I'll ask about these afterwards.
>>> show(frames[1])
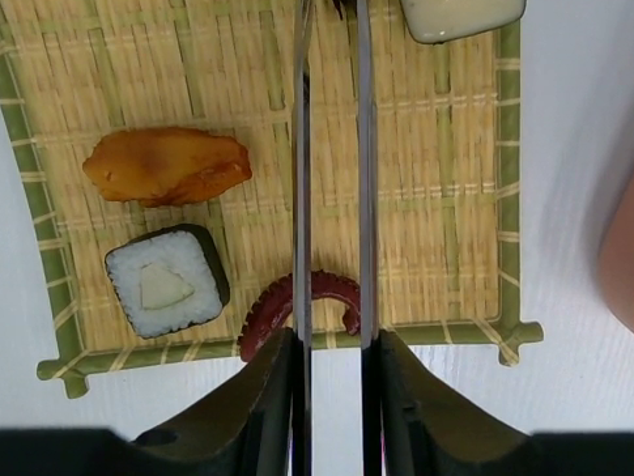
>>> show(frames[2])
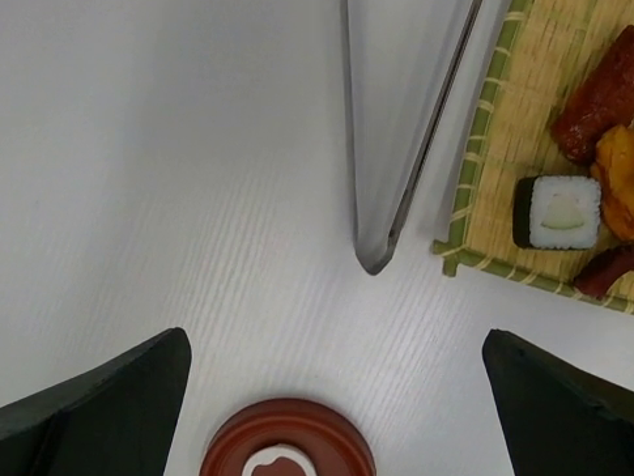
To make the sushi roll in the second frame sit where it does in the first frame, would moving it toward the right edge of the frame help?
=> no
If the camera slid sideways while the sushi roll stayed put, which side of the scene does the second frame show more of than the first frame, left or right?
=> left
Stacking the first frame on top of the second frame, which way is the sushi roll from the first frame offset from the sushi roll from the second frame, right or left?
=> left
